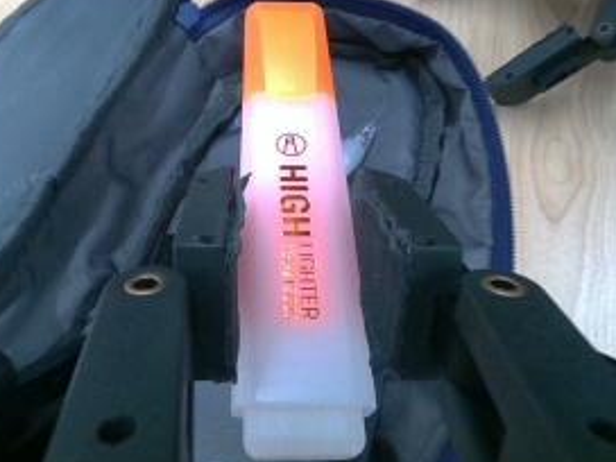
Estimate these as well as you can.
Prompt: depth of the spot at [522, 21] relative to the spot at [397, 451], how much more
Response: around 118 millimeters

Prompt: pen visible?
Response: yes

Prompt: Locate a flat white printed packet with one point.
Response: I don't see the flat white printed packet anywhere in the frame.

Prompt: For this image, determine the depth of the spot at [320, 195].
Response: around 110 millimeters

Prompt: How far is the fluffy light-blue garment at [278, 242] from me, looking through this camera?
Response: I can't find the fluffy light-blue garment in this picture.

